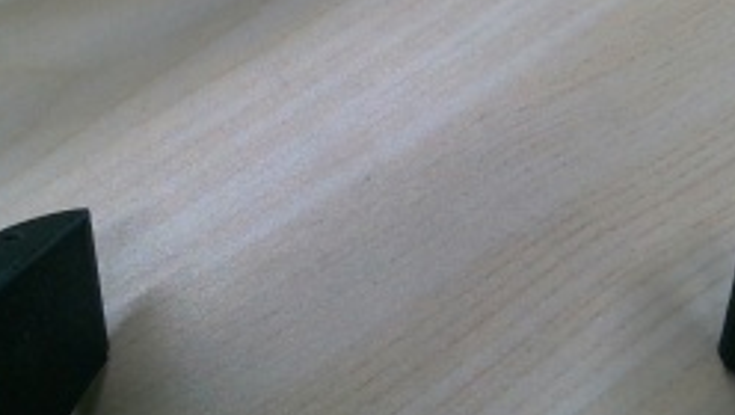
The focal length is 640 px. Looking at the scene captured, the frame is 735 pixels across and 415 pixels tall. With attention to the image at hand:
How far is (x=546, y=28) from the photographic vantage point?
0.586ft

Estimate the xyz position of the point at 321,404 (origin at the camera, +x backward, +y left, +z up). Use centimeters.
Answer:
(-13.3, 1.0, -4.1)

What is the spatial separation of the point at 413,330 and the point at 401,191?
0.035 meters

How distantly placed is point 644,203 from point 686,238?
0.040 feet

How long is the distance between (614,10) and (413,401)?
12.3 cm

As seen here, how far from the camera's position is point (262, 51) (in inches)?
6.97

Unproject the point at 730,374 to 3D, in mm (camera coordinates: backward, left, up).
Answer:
(-135, -75, -35)

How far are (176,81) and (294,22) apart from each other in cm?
3.8

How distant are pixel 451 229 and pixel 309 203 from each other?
0.113ft

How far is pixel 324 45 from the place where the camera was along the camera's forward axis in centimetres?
17.7

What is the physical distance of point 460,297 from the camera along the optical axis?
0.144 m

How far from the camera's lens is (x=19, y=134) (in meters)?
0.167

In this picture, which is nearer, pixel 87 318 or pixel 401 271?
pixel 87 318

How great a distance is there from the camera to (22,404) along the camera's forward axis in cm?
7.8

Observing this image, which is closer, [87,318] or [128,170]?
[87,318]

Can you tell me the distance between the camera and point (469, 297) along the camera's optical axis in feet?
0.473

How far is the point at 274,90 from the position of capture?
0.171m

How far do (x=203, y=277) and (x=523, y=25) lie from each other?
0.110 meters

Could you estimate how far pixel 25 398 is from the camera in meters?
0.079

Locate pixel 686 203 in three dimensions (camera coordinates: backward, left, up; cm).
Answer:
(-15.5, -7.6, 0.1)

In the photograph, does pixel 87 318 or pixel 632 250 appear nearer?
pixel 87 318
